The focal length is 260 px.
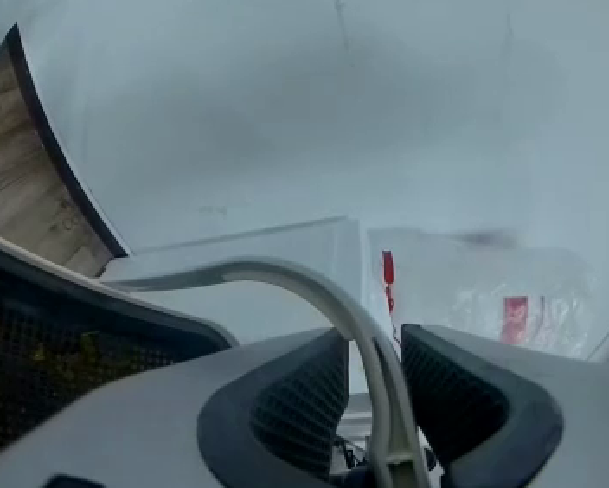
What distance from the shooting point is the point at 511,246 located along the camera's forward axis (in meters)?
0.582

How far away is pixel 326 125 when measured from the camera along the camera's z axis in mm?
466

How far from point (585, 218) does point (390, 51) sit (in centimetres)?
73.3

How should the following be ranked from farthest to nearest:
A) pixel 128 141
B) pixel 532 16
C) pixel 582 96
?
pixel 128 141
pixel 582 96
pixel 532 16

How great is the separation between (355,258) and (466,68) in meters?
0.422

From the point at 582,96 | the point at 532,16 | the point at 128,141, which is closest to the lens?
the point at 532,16

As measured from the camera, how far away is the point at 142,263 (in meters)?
0.758

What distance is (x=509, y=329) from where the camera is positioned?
1.355 ft

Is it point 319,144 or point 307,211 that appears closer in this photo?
point 319,144

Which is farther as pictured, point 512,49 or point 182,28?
point 182,28

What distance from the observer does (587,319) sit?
37.8cm

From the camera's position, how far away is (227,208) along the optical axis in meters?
0.631

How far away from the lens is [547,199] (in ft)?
1.536

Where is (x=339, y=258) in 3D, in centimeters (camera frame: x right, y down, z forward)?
(6.9, 3.0, 51.6)

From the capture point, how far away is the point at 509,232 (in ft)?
1.812

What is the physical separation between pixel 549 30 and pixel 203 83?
0.680 m

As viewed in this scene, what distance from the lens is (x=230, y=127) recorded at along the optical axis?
0.499 m

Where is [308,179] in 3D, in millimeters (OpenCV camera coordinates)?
(7, -138, 548)

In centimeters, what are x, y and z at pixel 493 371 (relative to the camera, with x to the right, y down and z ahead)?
(5.2, 4.0, 6.0)

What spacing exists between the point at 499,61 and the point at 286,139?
0.443 meters

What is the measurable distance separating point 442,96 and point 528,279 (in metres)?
0.425

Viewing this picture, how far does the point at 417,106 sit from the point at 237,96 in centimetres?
34.5

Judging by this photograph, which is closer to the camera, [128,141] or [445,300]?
[445,300]
